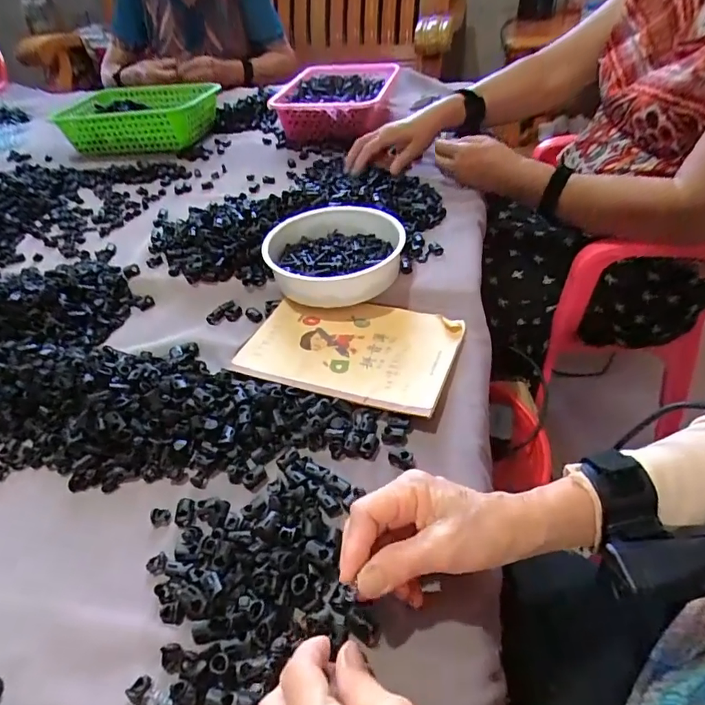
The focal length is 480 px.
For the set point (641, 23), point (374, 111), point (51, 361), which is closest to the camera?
point (51, 361)

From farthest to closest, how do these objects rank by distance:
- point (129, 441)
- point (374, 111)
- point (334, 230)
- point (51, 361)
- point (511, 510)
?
1. point (374, 111)
2. point (334, 230)
3. point (51, 361)
4. point (129, 441)
5. point (511, 510)

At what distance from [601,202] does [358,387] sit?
1.486 feet

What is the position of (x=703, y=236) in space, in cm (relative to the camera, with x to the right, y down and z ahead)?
(45.9, -15.2, 63.1)

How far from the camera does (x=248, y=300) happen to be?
0.577m

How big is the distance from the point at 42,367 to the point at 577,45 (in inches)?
37.38

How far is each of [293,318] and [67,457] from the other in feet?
0.832

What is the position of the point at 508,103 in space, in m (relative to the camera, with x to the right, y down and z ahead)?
(0.269, -0.430, 0.835)

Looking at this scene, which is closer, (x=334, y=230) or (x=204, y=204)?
(x=334, y=230)

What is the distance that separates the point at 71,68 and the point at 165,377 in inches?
99.29

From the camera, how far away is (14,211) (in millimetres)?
759

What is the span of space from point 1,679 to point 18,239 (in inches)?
23.99

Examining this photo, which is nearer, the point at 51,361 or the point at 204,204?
the point at 51,361

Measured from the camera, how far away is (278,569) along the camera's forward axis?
0.320 m

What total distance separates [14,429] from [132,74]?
43.60 inches

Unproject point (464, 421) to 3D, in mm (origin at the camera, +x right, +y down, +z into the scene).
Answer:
(99, 61, 427)

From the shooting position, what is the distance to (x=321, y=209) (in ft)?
2.013

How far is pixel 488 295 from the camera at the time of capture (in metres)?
0.793

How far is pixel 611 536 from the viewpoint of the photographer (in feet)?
0.998

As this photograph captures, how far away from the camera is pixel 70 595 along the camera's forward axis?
340 millimetres

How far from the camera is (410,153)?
0.802 meters

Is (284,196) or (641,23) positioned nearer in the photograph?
(284,196)

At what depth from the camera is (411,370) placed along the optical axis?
1.516ft
